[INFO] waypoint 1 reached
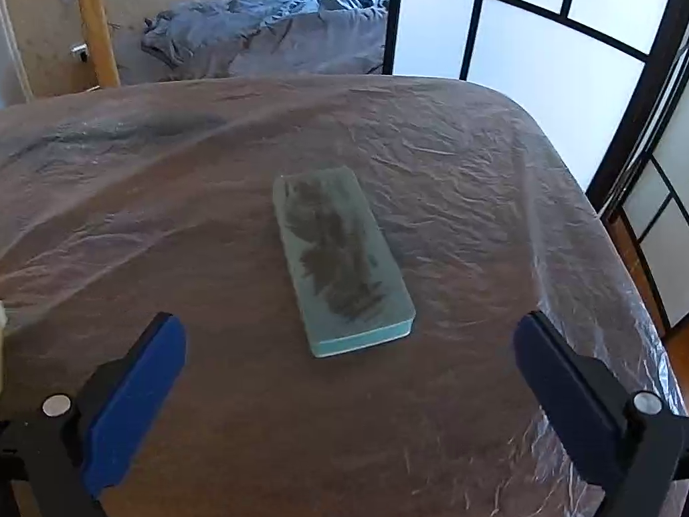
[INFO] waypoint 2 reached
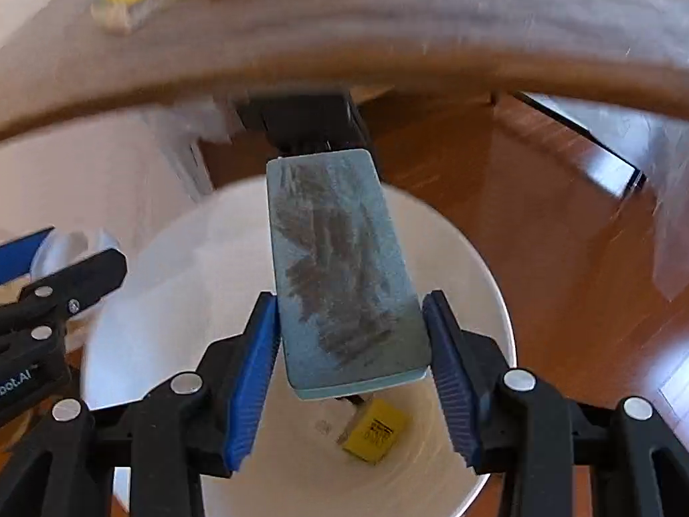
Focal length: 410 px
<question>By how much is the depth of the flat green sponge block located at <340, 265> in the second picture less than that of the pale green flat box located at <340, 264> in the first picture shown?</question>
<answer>0.038 m</answer>
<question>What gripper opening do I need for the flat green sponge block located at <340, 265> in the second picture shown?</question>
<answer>0.039 m</answer>
